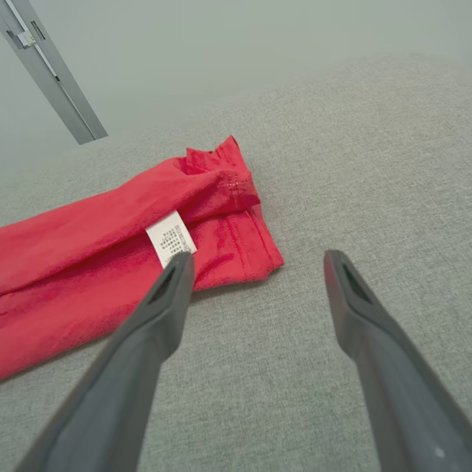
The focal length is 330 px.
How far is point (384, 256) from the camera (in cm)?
19.7
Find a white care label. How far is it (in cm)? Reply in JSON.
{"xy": [168, 233], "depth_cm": 21.6}
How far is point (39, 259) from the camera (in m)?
0.235
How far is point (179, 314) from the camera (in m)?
0.090
